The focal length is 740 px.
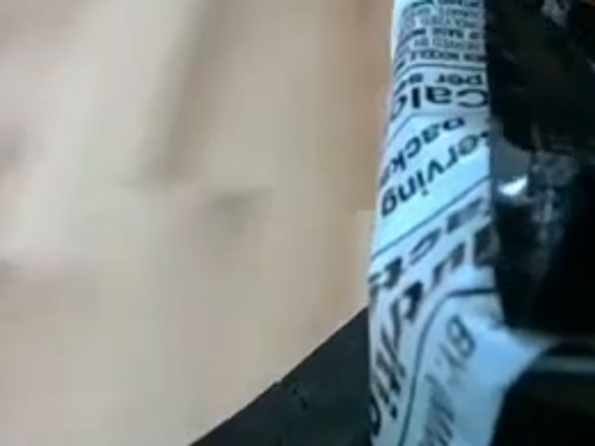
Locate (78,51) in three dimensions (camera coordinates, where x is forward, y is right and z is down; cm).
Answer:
(35.3, -9.6, -7.8)

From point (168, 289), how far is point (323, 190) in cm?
7.5

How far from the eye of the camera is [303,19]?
0.383 metres

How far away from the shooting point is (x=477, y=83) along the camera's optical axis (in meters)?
0.070

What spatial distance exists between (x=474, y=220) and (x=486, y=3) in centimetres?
3.2

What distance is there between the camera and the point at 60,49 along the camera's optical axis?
35.4 centimetres

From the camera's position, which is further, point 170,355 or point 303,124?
point 303,124

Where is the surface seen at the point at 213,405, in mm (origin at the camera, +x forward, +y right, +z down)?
(248, -25, 58)

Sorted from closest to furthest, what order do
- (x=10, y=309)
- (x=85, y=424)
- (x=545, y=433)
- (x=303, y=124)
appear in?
(x=545, y=433)
(x=85, y=424)
(x=10, y=309)
(x=303, y=124)

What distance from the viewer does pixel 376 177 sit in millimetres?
317

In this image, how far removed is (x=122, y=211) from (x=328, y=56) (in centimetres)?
13.3

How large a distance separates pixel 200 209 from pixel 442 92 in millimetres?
232

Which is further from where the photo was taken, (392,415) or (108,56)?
(108,56)

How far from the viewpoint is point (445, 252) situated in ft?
0.199

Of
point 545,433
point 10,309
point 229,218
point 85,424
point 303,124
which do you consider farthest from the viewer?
point 303,124

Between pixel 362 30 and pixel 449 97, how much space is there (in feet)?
1.061

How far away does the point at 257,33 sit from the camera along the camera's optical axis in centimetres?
37.3

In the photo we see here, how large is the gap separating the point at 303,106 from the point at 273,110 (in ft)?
0.046

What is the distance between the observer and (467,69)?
0.072 meters

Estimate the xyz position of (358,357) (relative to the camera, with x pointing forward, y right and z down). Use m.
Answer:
(0.081, 0.007, 0.014)

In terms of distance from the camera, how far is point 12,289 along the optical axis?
0.272 metres

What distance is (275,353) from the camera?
0.261 meters

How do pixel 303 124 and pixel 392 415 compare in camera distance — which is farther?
pixel 303 124
